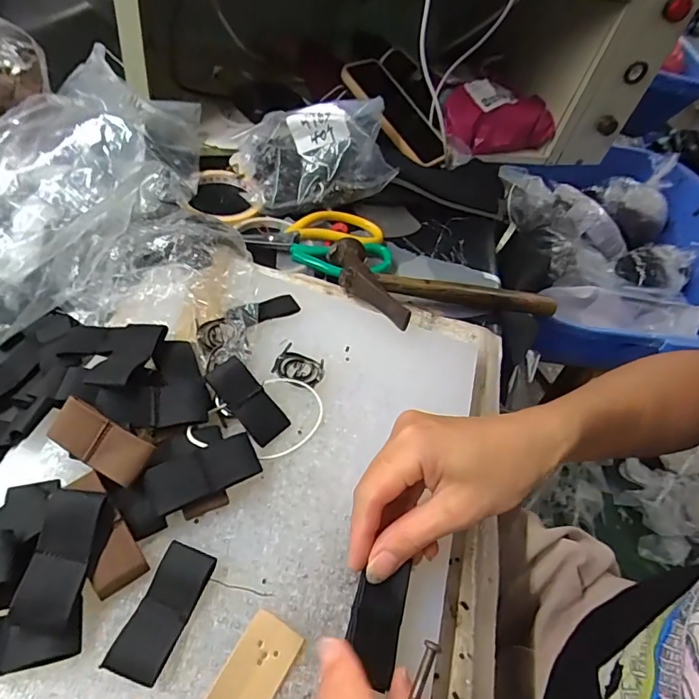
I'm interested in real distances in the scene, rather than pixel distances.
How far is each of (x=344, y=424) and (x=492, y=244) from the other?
0.35 metres

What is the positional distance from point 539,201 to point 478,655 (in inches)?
33.94

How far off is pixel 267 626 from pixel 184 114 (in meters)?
0.51

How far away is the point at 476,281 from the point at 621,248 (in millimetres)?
575

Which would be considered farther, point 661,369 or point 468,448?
point 661,369

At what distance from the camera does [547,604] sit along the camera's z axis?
398 millimetres

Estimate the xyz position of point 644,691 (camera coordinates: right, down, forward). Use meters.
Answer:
(0.155, 0.179, 0.258)

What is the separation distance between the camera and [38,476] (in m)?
0.28

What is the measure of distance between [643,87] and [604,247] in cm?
31.3

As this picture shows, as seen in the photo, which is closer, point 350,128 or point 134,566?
point 134,566

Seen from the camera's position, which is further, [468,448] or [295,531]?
[295,531]

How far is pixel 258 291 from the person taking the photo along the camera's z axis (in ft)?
1.25

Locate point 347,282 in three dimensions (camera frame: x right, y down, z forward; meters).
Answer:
(-0.002, -0.059, 0.433)

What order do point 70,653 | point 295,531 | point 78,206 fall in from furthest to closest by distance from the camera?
point 78,206 → point 295,531 → point 70,653

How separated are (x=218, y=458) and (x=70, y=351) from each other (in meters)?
0.14

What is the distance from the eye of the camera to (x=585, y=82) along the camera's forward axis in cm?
64.3

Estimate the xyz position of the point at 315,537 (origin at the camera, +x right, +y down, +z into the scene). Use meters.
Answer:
(-0.019, 0.109, 0.284)

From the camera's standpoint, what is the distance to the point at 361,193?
54.6 cm

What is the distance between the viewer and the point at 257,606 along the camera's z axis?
25.6 cm

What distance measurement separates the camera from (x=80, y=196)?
40.1 cm

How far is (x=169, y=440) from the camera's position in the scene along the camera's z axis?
11.29 inches

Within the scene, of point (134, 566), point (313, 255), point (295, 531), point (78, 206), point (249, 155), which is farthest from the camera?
point (249, 155)

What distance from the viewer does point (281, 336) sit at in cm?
37.2
